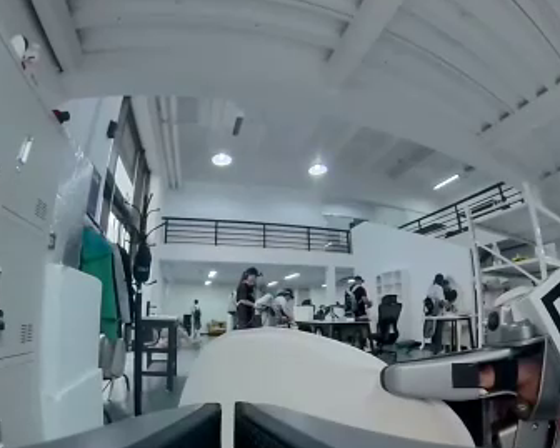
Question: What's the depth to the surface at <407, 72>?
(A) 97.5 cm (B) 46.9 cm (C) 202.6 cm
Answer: C

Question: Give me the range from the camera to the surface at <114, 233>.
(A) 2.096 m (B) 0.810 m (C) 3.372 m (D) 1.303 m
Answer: C

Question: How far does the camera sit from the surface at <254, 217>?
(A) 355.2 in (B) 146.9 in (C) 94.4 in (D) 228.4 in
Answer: D

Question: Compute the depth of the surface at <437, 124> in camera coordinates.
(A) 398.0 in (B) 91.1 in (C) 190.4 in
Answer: B

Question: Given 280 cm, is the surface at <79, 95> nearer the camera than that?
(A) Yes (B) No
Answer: A

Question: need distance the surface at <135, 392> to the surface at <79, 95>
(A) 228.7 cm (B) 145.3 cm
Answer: A

